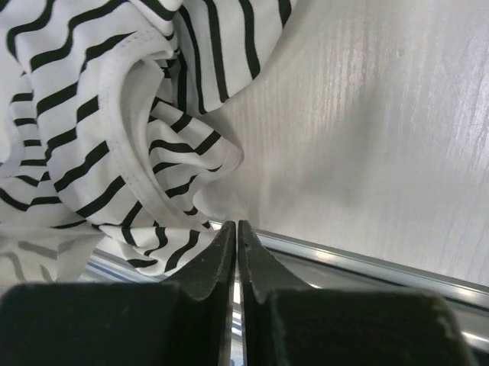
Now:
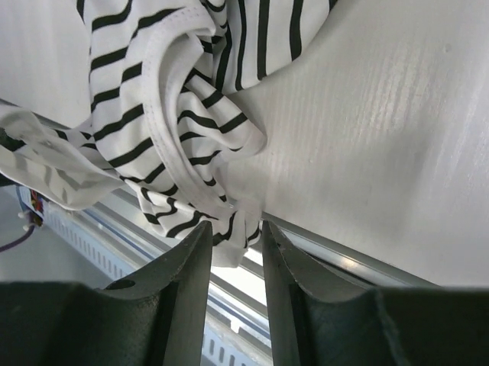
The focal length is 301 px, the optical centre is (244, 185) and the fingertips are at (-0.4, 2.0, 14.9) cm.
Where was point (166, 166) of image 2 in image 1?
[142, 204]
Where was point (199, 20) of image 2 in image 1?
[155, 44]
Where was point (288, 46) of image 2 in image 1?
[246, 65]
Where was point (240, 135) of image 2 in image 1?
[217, 153]
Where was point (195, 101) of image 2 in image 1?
[164, 127]
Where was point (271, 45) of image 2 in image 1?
[228, 66]
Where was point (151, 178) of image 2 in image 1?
[129, 221]
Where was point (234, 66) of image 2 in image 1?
[194, 91]
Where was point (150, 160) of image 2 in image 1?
[124, 201]
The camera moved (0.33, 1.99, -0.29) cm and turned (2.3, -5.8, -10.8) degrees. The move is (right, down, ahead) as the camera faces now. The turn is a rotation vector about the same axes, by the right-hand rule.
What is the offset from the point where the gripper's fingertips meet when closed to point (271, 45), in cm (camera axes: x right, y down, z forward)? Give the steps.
Match in image 1: (228, 66)
Lens distortion: small
With the camera's turn undone = (228, 66) rotated by (-2.3, 5.8, 10.8) degrees = (280, 81)
Disparity in y = 81 - 45 = 36 px
Pixels from centre = 81 - 185 = -104 px
Depth = (focal length * move down - pixels from centre * move ahead) / disparity = (301 * 1.99 - (-104) * (-0.29)) / 36 = (598.99 - 30.16) / 36 = 568.83 / 36 = 15.8 cm
Right of the camera = (x - centre x) * depth / focal length = (271 - 244) * 15.8 / 301 = 1.4 cm
Down from the camera = (y - centre y) * depth / focal length = (45 - 185) * 15.8 / 301 = -7.3 cm
Offset = (right, down, depth) - fingertips = (1.4, -7.3, 15.8) - (-0.4, 2.0, 14.9) = (1.8, -9.3, 0.9) cm
Between the fingers? no
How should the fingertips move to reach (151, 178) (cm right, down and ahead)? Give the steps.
Match in image 1: (129, 221)
Lens distortion: small
With the camera's turn undone = (129, 221) rotated by (-2.3, 5.8, 10.8) degrees = (157, 213)
Disparity in y = 213 - 178 = 35 px
Pixels from centre = 213 - 185 = 28 px
Depth = (focal length * move down - pixels from centre * move ahead) / disparity = (301 * 1.99 - 28 * (-0.29)) / 35 = (598.99 - (-8.12)) / 35 = 607.11 / 35 = 17.3 cm
Right of the camera = (x - centre x) * depth / focal length = (151 - 244) * 17.3 / 301 = -5.3 cm
Down from the camera = (y - centre y) * depth / focal length = (178 - 185) * 17.3 / 301 = -0.4 cm
Offset = (right, down, depth) - fingertips = (-5.3, -0.4, 17.3) - (-0.4, 2.0, 14.9) = (-4.9, -2.4, 2.4) cm
Between the fingers? no
